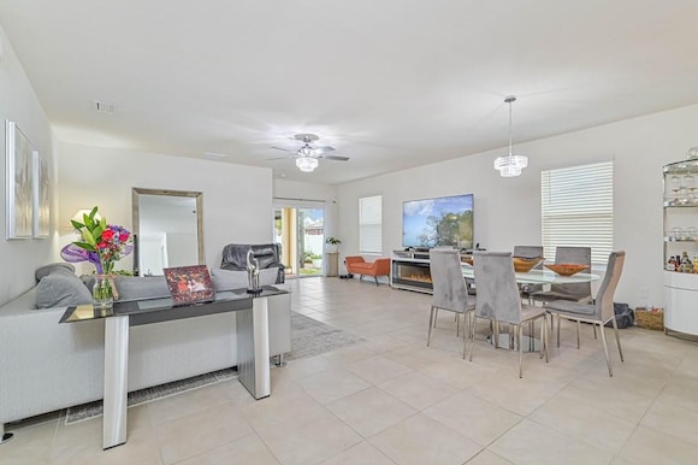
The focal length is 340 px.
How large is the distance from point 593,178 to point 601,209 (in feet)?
1.40

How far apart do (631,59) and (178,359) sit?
173 inches

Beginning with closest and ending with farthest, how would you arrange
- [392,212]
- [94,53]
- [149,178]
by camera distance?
[94,53] → [149,178] → [392,212]

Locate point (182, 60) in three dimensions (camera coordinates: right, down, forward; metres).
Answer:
(-1.41, -1.45, 2.92)

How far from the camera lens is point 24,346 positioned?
198 cm

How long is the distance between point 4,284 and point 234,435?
2.00 m

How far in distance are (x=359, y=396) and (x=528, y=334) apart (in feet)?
8.08

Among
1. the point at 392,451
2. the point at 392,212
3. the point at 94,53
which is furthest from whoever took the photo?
the point at 392,212

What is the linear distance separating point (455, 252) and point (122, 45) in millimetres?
3301

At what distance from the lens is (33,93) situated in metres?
3.49

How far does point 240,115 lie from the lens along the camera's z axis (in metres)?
4.18

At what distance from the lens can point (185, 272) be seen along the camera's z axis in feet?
8.01

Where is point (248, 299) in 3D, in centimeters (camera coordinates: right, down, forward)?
(-72, 49, 242)

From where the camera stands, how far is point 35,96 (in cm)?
362

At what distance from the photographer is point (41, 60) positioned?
9.71ft

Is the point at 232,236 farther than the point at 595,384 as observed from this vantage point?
Yes

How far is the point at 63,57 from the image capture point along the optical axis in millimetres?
2905

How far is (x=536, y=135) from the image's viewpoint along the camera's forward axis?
4.95m

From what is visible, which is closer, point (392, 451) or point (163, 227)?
point (392, 451)

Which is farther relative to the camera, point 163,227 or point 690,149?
point 163,227

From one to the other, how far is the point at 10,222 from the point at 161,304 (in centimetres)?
137

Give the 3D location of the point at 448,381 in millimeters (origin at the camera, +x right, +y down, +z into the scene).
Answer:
(791, 1184, 2616)

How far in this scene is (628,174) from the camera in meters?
4.28
